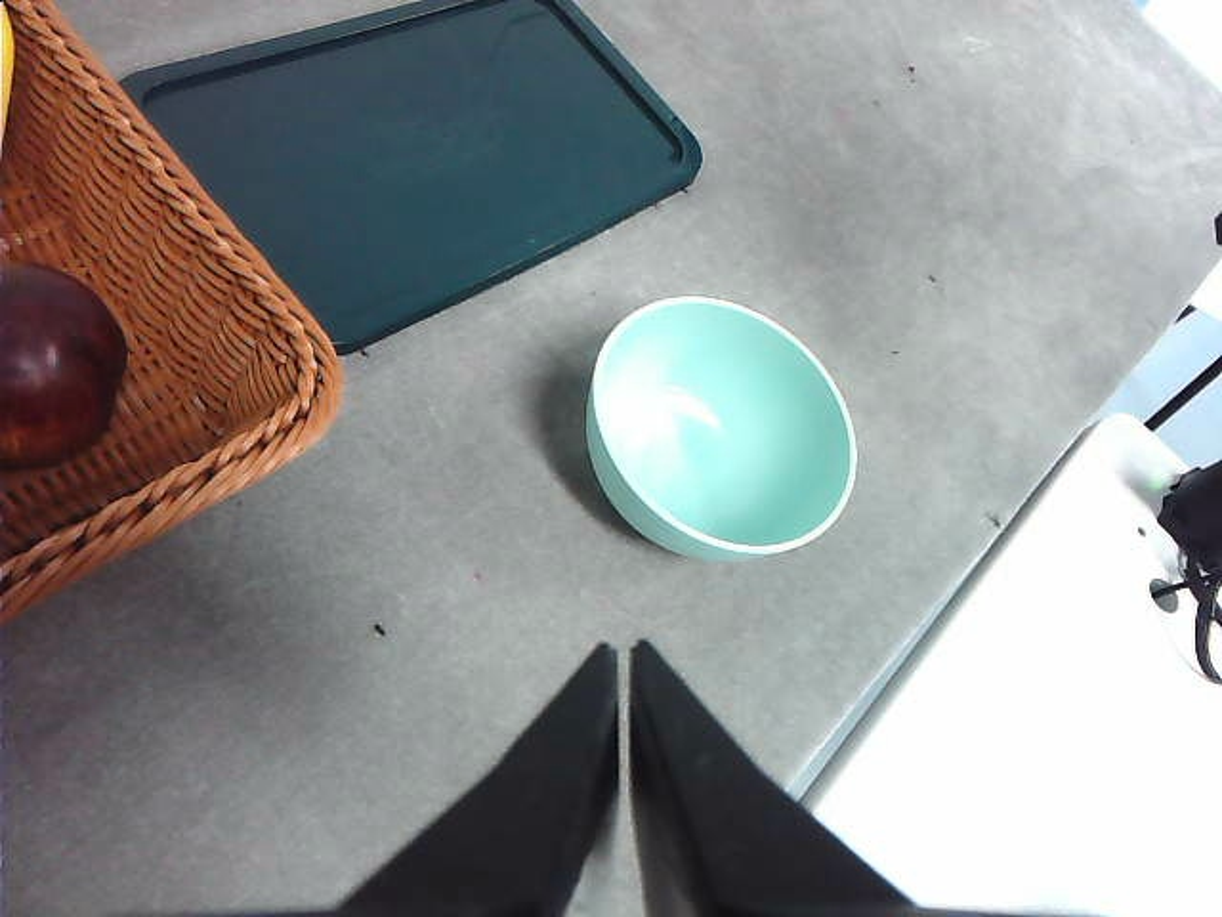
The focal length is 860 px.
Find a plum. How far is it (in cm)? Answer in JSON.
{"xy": [48, 369], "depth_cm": 26.6}
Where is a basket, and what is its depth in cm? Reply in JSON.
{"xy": [193, 325], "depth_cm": 32.4}
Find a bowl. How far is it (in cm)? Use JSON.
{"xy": [720, 426], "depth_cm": 42.7}
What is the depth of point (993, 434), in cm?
49.5
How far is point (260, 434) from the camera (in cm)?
28.2
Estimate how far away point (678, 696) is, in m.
0.103
